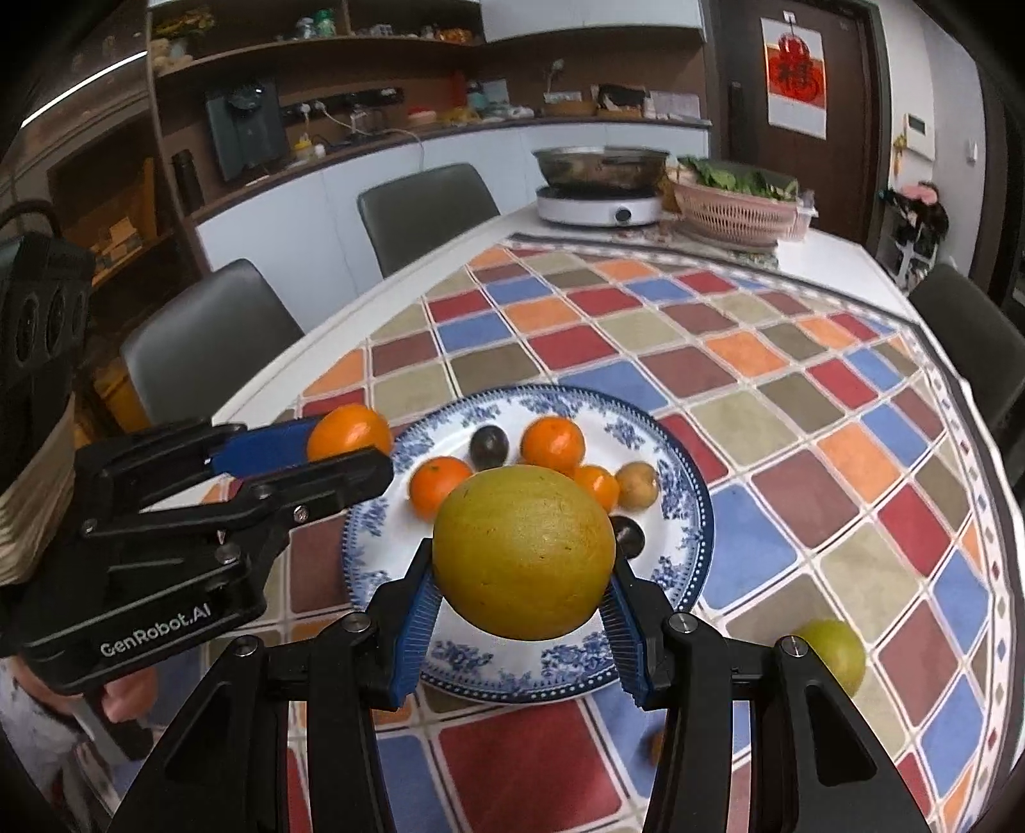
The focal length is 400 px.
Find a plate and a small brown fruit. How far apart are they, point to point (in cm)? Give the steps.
Plate: at (680, 448), depth ≈ 23.8 cm
Small brown fruit: at (636, 484), depth ≈ 21.2 cm
Gap in the image plane ≈ 4.2 cm
Depth gap = 23.8 - 21.2 = 2.6 cm
Straight-line distance = √(gap in the image plane² + depth gap²) = √(4.2² + 2.6²) = 4.9 cm
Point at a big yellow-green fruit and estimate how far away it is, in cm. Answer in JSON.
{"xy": [523, 551], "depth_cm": 8.6}
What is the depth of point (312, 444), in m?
0.134
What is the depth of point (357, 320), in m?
0.467
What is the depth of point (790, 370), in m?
0.306
